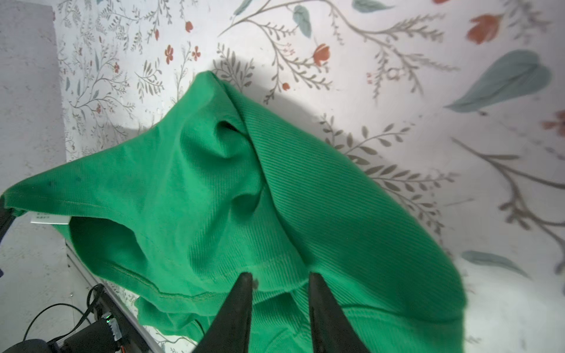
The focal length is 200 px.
(1) how much to nudge the hand left or right for the green cloth seen at x=224, y=195
Give it in inches.
Solution: 1.4 in left
(2) Relative to the claw's center line in the wrist camera, how far up or down is the green cloth seen at x=224, y=195 in inches?
Solution: 0.6 in up
(3) I need the approach-axis distance from the fingertips to the green cloth seen at x=224, y=195. Give it in inches.
Solution: 1.9 in
